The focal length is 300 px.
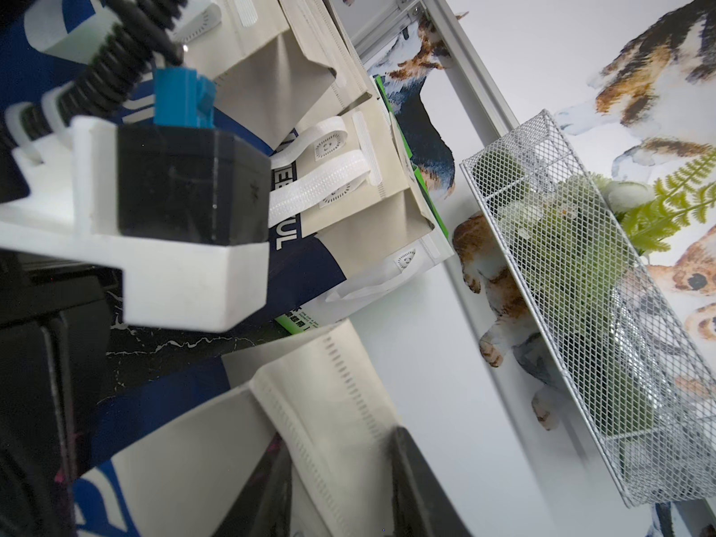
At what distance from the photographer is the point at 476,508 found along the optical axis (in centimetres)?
44.7

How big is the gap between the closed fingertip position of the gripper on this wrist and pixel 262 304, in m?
0.049

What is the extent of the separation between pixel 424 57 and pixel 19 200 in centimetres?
66.7

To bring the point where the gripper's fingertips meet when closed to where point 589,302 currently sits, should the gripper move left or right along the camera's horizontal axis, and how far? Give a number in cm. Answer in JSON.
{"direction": "right", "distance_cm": 24.7}

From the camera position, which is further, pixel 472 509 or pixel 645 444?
pixel 472 509

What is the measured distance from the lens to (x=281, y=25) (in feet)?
0.540

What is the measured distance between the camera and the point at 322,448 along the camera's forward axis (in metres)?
0.085

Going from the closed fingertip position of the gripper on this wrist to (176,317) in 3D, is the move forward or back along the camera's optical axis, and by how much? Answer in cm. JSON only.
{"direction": "back", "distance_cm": 2.4}

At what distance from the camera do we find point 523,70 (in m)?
0.511

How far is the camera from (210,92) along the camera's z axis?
8.1cm

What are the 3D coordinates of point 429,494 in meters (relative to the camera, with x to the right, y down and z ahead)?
(0.015, 0.046, 0.066)

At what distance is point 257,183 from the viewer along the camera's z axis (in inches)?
3.35

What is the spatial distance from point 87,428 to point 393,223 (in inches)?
8.86

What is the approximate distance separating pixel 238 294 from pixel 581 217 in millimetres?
378

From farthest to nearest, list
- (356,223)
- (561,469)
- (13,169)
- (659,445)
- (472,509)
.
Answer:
1. (472,509)
2. (561,469)
3. (659,445)
4. (356,223)
5. (13,169)

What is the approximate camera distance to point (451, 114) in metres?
0.555

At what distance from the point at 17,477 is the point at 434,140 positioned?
60.2 centimetres

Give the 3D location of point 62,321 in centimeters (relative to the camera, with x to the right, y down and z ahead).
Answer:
(-10.2, 1.7, 9.8)

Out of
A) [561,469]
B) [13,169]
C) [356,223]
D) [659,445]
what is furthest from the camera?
[561,469]

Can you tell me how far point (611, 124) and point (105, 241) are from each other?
60.2cm

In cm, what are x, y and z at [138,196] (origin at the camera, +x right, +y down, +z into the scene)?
(-5.3, -1.6, 7.0)

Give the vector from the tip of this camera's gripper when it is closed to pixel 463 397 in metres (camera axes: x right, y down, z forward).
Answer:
(0.167, 0.137, 0.382)

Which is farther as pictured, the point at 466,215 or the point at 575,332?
the point at 466,215

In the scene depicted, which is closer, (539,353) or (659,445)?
(659,445)

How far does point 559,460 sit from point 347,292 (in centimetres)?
36.0

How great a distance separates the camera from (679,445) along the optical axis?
0.946 feet

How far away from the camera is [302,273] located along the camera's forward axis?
0.980 feet
